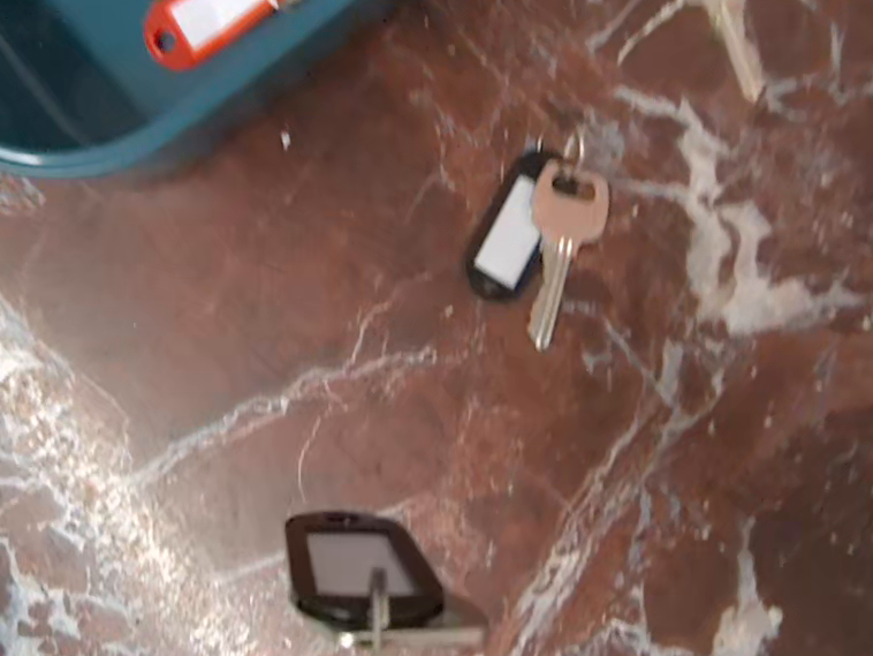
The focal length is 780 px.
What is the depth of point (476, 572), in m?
0.237
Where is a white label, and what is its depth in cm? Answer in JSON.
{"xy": [507, 246], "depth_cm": 24.2}
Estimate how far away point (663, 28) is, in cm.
24.9
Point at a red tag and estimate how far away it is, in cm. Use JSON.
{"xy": [224, 6], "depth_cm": 24.5}
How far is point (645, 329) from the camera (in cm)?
24.2
